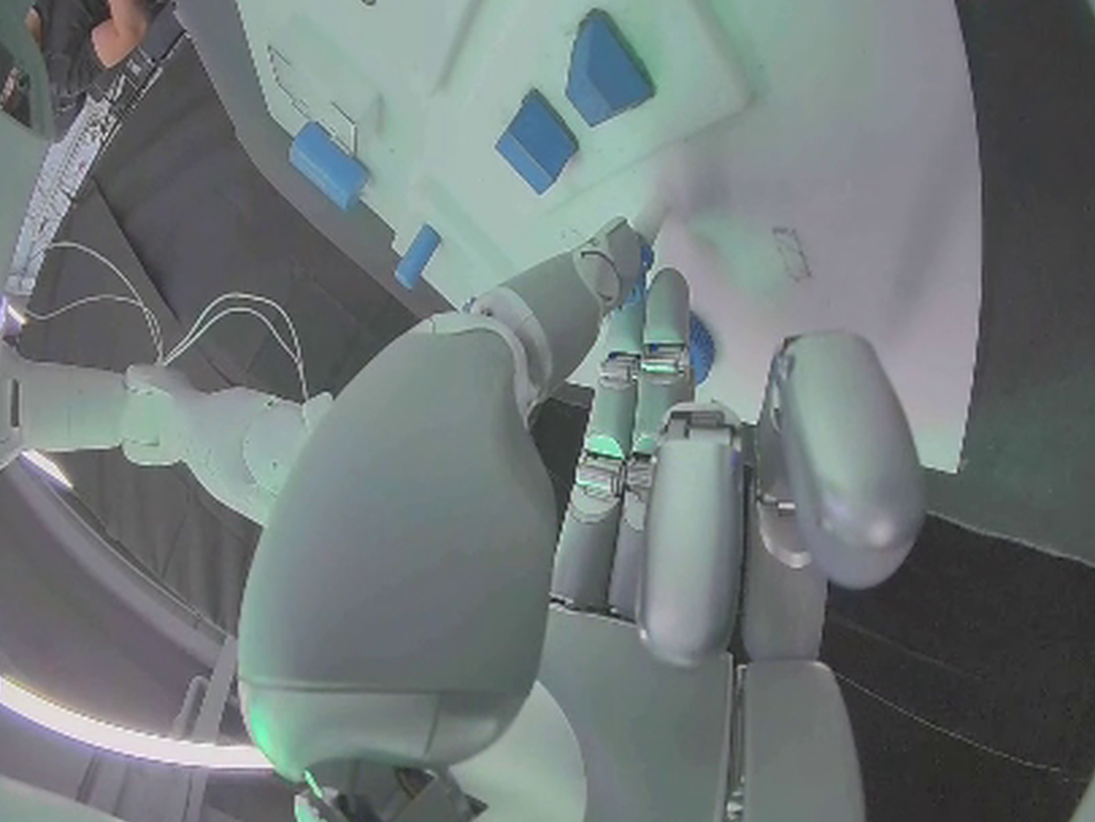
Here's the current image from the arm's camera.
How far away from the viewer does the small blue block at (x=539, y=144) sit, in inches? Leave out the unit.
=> 4.2
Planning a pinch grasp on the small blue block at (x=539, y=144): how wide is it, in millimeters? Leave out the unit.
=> 20
